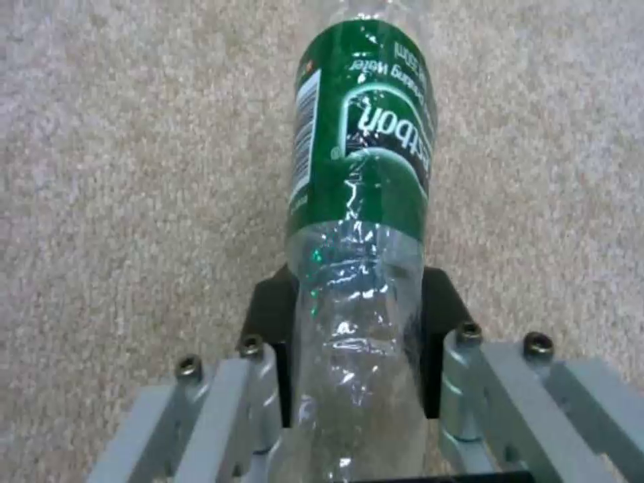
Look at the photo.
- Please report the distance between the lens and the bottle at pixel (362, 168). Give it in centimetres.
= 9.6
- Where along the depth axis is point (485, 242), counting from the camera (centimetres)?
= 17.0
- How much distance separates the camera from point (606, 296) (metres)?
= 0.171
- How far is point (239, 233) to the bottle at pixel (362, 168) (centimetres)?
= 7.5
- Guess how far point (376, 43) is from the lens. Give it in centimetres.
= 10.1
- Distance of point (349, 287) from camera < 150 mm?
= yes
